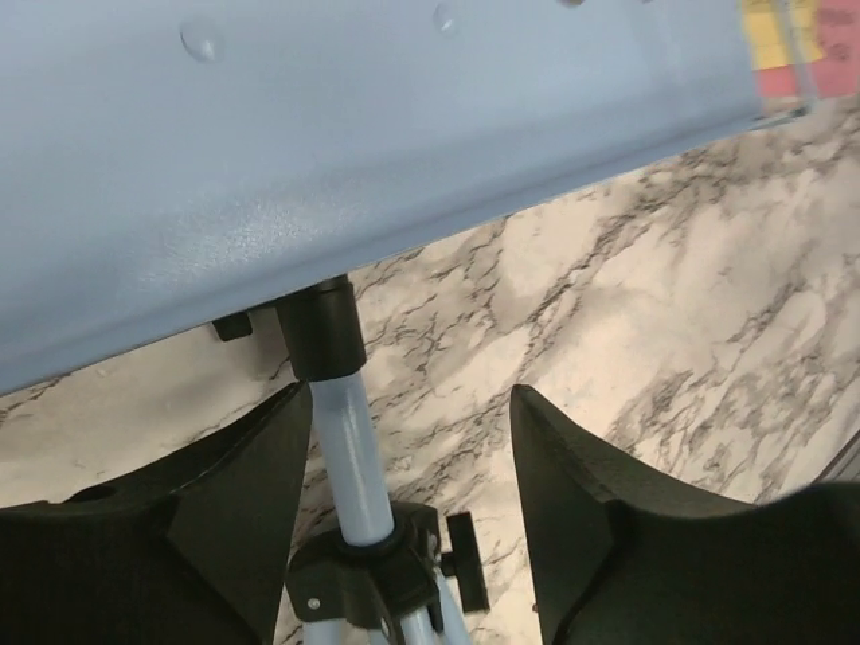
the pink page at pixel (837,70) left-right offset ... Right: 0.282 m
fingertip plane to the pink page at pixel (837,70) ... 0.282 m
